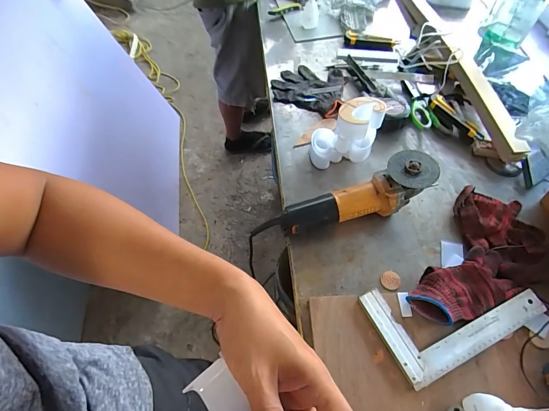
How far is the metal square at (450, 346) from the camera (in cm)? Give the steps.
Opposite edges: (363, 309), (546, 309)
True size ≈ 28.9 cm
Size in the image = 546 - 363 = 183 px
Focal length ≈ 340 px
Distance = focal length * true size / size in the image = 340 * 28.9 / 183 = 53.7 cm
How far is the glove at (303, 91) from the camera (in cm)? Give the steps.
Opposite edges: (270, 86), (344, 86)
True size ≈ 17.9 cm
Size in the image = 344 - 270 = 74 px
Distance = focal length * true size / size in the image = 340 * 17.9 / 74 = 82.2 cm
